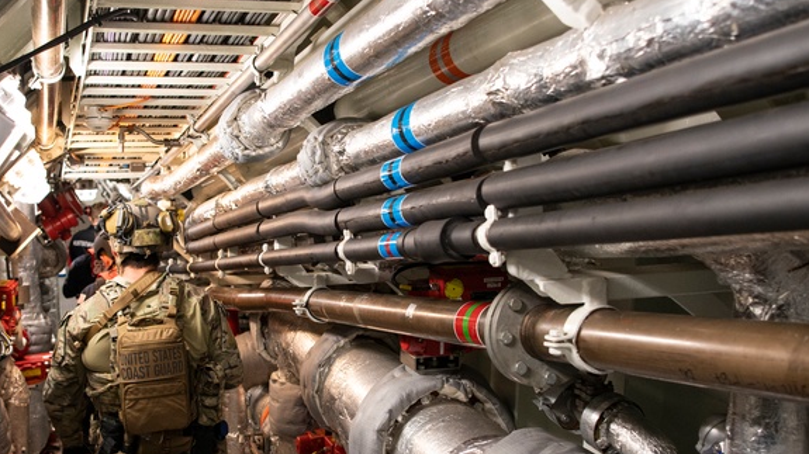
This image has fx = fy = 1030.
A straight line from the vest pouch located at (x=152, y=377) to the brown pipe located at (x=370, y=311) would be 1.15 metres long.
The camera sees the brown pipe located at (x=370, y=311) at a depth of 3.35 metres.
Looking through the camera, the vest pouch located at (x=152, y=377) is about 4.05 metres away.
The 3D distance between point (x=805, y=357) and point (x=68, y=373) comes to 3.34 metres.
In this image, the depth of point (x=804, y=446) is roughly 1.85 metres.
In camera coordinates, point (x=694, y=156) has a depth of 1.64 metres.
